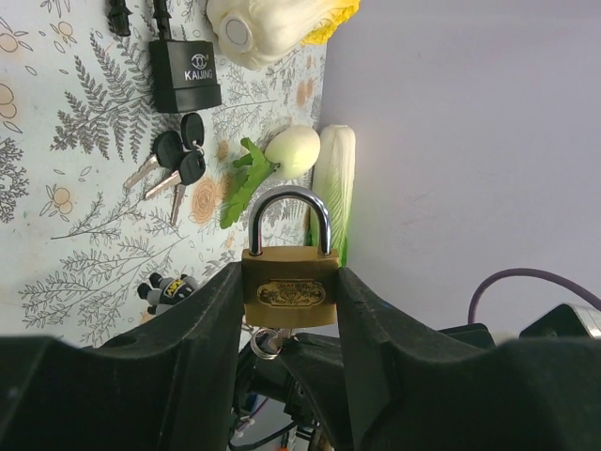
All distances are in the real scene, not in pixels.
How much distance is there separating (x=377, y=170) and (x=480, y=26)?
27.8 centimetres

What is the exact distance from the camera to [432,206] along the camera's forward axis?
68.1cm

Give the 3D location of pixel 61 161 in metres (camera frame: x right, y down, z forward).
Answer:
(-0.132, -0.039, 0.208)

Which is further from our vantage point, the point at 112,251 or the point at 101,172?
the point at 112,251

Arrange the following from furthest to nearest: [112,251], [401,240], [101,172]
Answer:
[401,240] > [112,251] > [101,172]

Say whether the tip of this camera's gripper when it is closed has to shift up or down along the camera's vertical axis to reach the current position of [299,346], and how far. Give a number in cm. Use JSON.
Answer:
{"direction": "down", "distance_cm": 3.7}

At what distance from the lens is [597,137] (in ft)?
1.855

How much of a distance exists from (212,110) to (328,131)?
343 mm

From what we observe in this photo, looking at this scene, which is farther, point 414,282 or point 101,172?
point 414,282

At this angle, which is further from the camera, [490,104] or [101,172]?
[490,104]

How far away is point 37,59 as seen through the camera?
0.185 metres

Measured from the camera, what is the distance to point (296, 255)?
139mm

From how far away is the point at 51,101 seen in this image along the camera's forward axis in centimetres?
19.5

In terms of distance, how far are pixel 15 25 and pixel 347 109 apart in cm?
57.0

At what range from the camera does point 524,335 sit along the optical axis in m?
0.215

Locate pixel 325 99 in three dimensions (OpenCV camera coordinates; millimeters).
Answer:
(60, -241, 683)

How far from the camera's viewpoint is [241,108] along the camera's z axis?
1.286ft

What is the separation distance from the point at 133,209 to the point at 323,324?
0.219 meters

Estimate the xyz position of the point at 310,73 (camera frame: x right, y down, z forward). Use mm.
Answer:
(27, -244, 577)

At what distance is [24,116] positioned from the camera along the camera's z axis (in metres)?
0.184

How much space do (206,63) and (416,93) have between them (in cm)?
46.9

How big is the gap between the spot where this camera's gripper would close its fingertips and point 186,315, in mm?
65

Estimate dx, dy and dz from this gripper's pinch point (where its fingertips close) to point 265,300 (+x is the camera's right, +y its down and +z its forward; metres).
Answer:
(-0.009, 0.009, -0.010)

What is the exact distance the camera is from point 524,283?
66.2cm

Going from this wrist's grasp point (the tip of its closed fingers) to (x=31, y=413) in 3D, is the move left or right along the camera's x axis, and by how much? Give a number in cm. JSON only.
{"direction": "left", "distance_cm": 2.0}

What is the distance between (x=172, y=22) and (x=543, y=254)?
2.202ft

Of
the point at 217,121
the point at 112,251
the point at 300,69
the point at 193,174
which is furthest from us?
the point at 300,69
